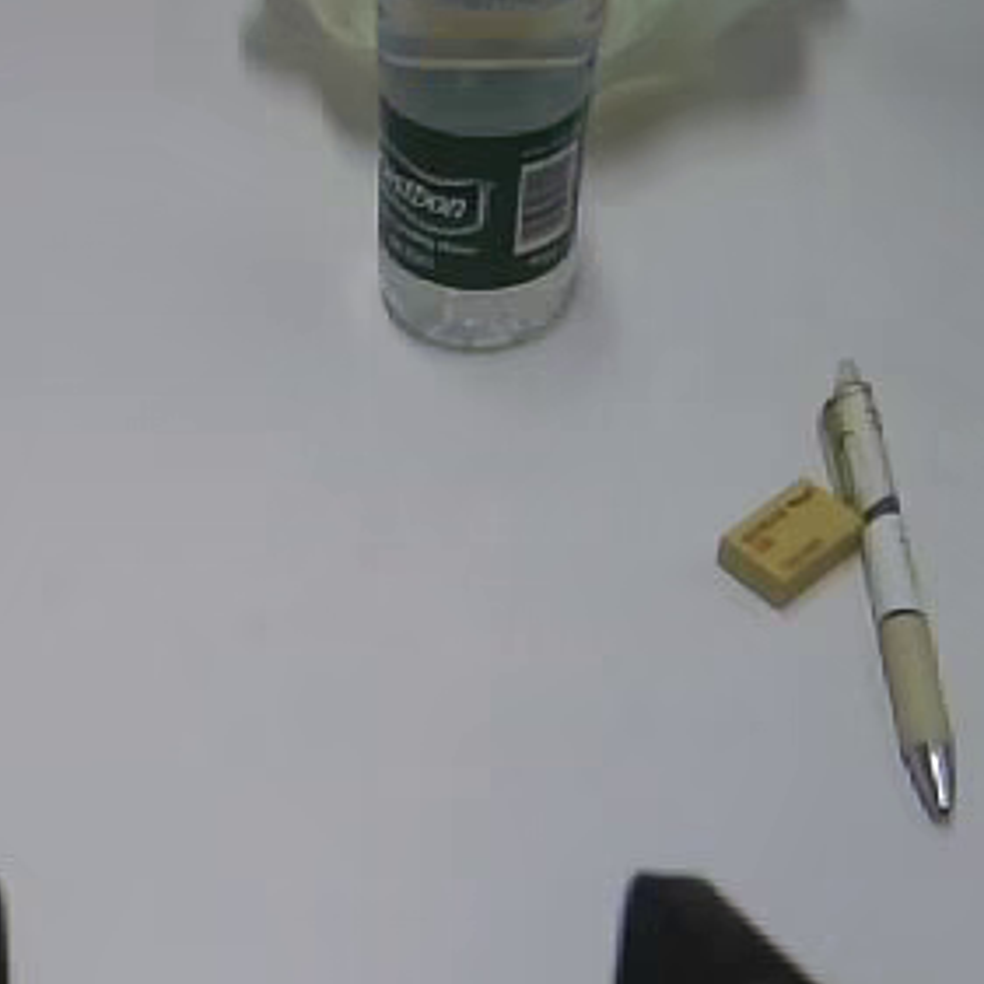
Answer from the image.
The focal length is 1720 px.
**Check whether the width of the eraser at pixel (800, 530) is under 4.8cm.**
yes

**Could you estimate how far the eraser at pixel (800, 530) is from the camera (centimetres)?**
approximately 44.3cm

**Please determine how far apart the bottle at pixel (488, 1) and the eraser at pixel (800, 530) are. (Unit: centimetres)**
approximately 15.6cm

